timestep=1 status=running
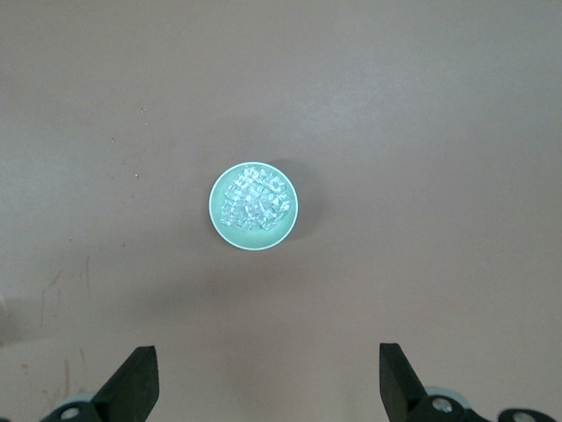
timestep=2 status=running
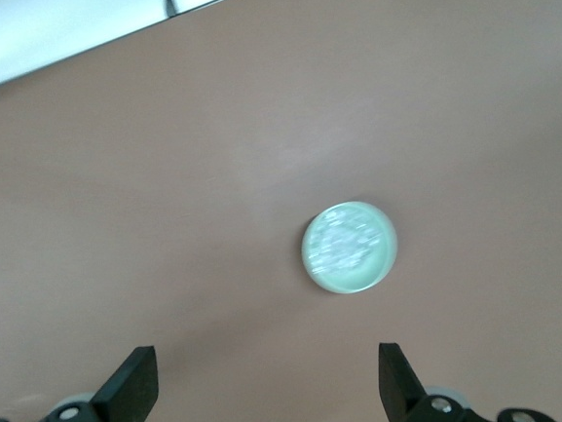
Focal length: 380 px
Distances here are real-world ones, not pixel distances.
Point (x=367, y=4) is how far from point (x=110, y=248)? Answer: From point (x=110, y=248) to point (x=367, y=4) it is 56.2 cm.
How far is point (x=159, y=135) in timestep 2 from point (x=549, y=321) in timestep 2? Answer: Measured point to point, point (x=159, y=135) in timestep 2 and point (x=549, y=321) in timestep 2 are 72.5 cm apart.
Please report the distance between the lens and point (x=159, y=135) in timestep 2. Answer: Point (x=159, y=135) in timestep 2 is at a depth of 58.7 cm.
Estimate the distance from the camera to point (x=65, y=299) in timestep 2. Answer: From where the picture was taken, point (x=65, y=299) in timestep 2 is about 58.0 cm away.
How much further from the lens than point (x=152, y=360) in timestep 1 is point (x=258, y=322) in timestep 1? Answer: Relative to the camera, point (x=258, y=322) in timestep 1 is deeper than point (x=152, y=360) in timestep 1 by 50.2 cm.
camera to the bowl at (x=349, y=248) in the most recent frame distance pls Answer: From the lens, the bowl at (x=349, y=248) in the most recent frame is about 58.3 cm away.
